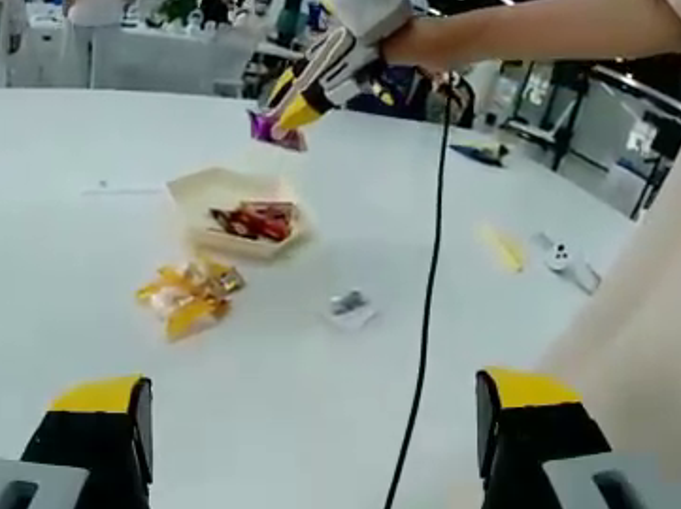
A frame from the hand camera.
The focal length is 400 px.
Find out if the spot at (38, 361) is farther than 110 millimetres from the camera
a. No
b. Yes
b. Yes

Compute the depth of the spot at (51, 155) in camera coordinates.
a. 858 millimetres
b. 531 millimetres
b. 531 millimetres

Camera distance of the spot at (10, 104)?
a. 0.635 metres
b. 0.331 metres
a. 0.635 metres

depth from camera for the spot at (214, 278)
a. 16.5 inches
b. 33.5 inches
a. 16.5 inches

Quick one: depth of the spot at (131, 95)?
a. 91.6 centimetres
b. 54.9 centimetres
a. 91.6 centimetres

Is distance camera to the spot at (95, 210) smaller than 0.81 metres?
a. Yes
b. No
a. Yes

